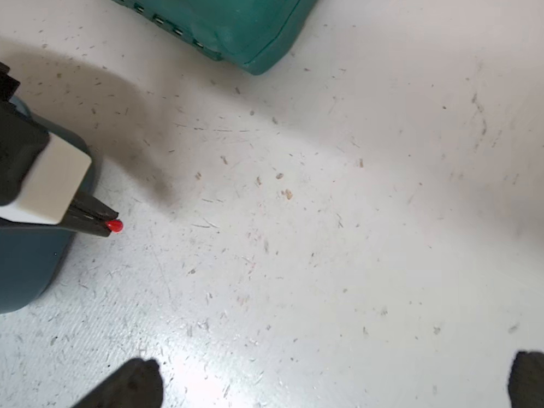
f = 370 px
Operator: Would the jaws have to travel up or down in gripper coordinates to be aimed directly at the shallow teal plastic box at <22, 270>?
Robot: Down.
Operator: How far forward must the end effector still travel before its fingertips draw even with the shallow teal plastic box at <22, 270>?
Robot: 14.4 cm.
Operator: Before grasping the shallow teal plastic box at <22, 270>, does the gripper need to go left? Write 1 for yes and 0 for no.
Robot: 1
